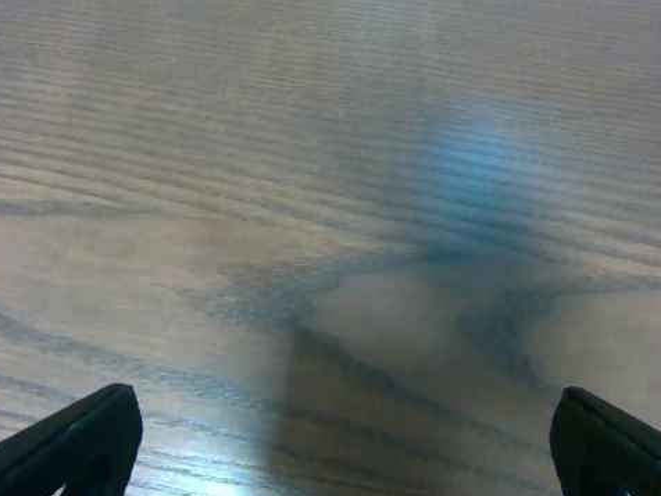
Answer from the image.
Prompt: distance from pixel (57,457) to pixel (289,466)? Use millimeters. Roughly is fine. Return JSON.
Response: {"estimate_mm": 118}

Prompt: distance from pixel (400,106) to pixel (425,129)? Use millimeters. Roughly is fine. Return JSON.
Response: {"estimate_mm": 18}

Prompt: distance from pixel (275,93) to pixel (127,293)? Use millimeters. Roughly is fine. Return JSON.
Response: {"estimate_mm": 122}

